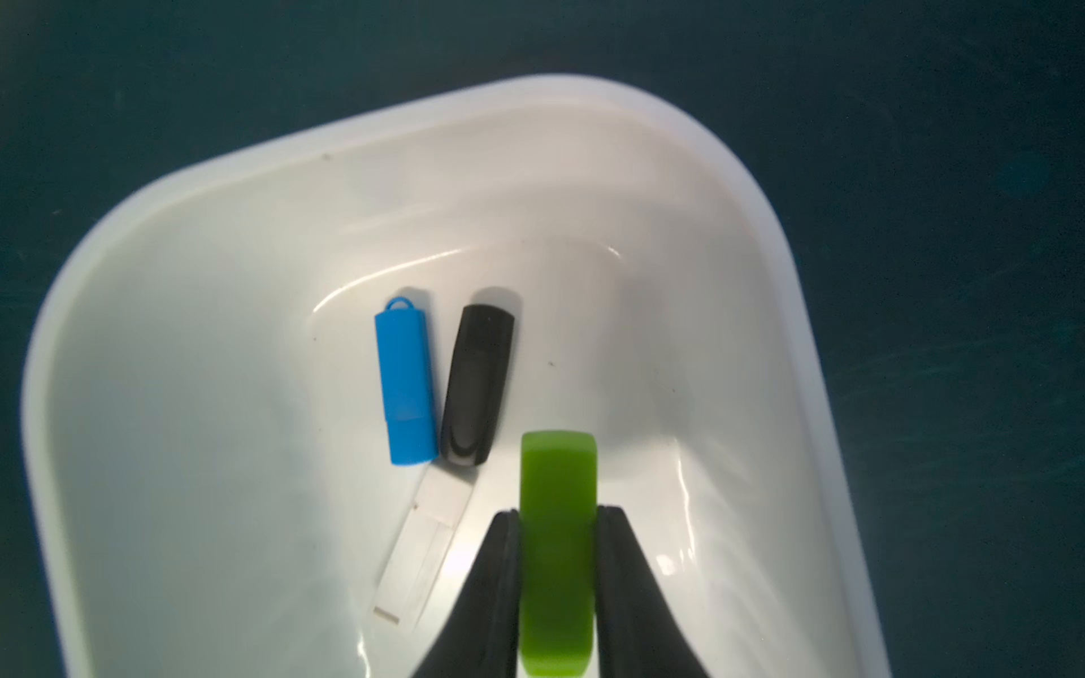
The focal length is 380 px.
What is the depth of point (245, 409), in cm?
12.2
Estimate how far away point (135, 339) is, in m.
0.094
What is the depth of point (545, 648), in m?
0.082
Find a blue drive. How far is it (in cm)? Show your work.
Pixel: (401, 323)
Edge pixels: (381, 383), (430, 378)
Apparent span = √((430 - 381)² + (383 - 378)²) = 49 px
Actual span ≈ 1.7 cm
Depth = focal length · actual span / apparent span = 380 · 1.7 / 49 = 13.2 cm
